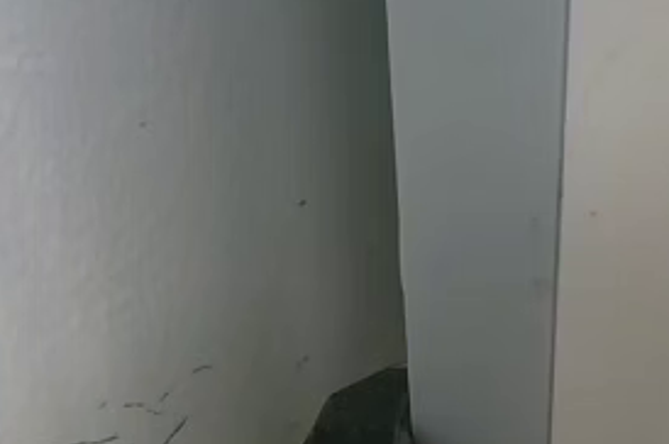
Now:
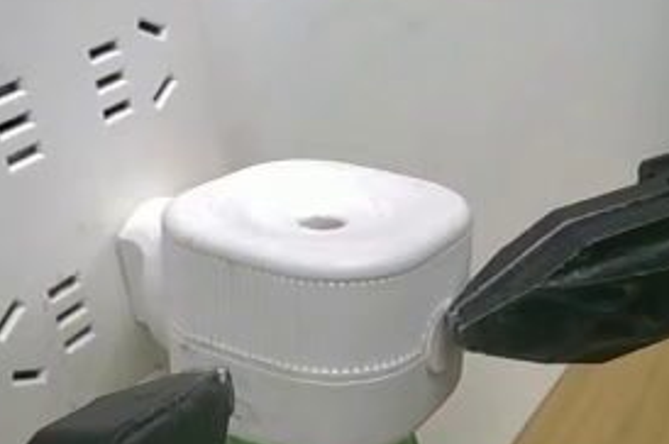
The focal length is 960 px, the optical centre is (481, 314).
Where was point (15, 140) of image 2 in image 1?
hidden
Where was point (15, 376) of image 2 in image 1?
out of view
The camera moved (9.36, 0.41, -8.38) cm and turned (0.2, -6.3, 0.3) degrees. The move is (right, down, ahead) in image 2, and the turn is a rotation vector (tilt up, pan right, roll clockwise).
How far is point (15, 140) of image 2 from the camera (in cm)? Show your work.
Match in image 1: hidden, so can't triangulate
Depth ≈ 18.0 cm
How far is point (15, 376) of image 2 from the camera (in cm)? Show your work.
Match in image 1: out of view, so can't triangulate
Depth ≈ 18.9 cm
